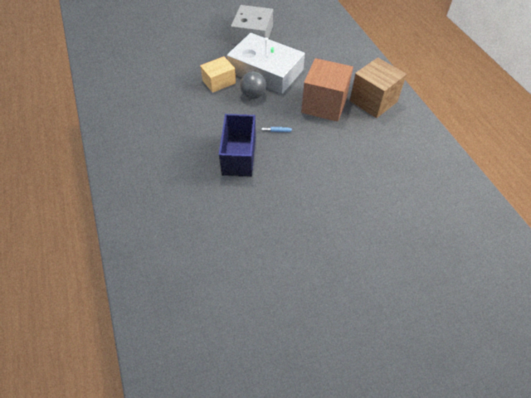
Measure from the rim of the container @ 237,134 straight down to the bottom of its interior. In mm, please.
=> 44
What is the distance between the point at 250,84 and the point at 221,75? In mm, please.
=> 60
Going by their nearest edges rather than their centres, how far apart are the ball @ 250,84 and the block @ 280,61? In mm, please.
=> 7
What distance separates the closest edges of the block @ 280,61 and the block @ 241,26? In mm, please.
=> 11
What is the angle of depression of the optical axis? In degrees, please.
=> 55
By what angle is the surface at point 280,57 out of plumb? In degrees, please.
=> 90
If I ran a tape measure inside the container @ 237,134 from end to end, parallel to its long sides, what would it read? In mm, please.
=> 75
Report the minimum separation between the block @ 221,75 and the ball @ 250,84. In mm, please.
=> 23
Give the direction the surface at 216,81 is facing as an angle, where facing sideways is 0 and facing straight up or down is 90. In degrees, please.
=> 0
